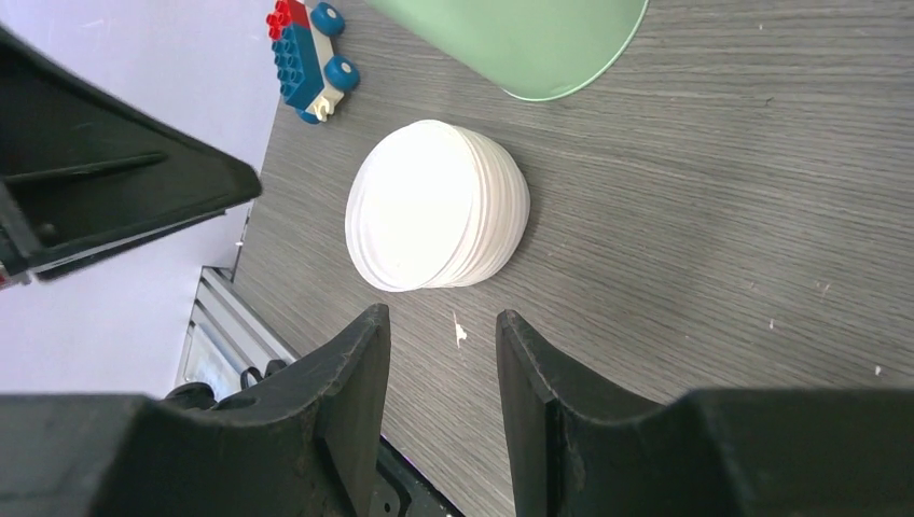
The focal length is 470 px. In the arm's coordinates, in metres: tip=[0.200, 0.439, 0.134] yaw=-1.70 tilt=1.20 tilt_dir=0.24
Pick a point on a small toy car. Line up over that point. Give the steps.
Small toy car: at (306, 49)
Where the gripper would land: (601, 331)
Error right in the picture ≈ -0.214 m
Error up in the picture ≈ 0.231 m
Picture right, in the arm's axes = (cos(yaw), sin(yaw)) = (cos(-1.70), sin(-1.70)) = (-0.129, -0.992)
Picture up, in the arm's axes = (-sin(yaw), cos(yaw)) = (0.992, -0.129)
Move = error right × picture right + error up × picture up = -0.214 × (-0.129, -0.992) + 0.231 × (0.992, -0.129) = (0.257, 0.182) m
Goal = tip + move = (0.200, 0.439) + (0.257, 0.182) = (0.457, 0.621) m
Distance to move = √(0.257² + 0.182²) = 0.315 m
Lined up already (within 0.02 m)? 0.315 ≥ 0.02, so no
